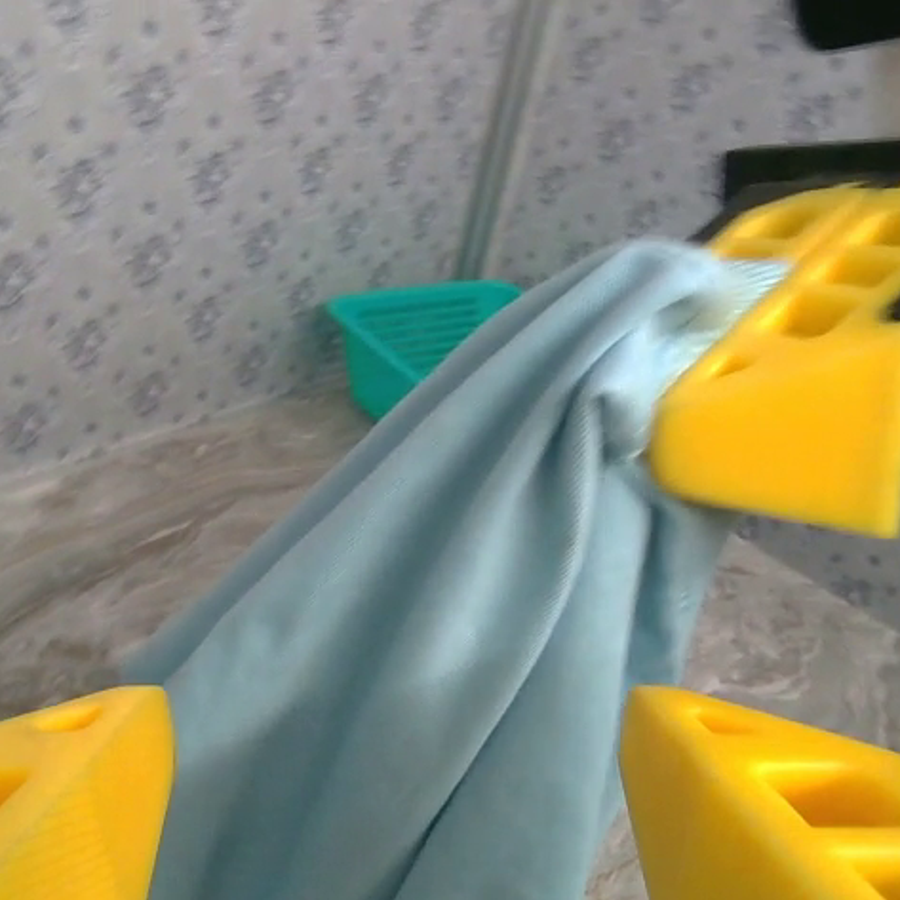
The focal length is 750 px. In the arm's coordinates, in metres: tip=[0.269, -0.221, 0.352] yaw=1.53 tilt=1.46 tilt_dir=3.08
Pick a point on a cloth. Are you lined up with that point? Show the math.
Cloth: pixel (415, 619)
Going straight down, the gripper lands at: (366, 851)
Gap right in the image ≈ 0.003 m
Gap up in the image ≈ 0.019 m
Image right, in the arm's axes = (cos(yaw), sin(yaw)) = (cos(1.53), sin(1.53)) = (0.041, 0.999)
Image up, in the arm's axes = (-sin(yaw), cos(yaw)) = (-0.999, 0.041)
Move = gap right × image right + gap up × image up = 0.003 × (0.041, 0.999) + 0.019 × (-0.999, 0.041) = (-0.019, 0.004) m
New position = tip + move = (0.269, -0.221) + (-0.019, 0.004) = (0.250, -0.217) m
Length of the move = √((-0.019)² + 0.004²) = 0.019 m
Lined up (within 0.02 m)? 0.019 < 0.02, so yes
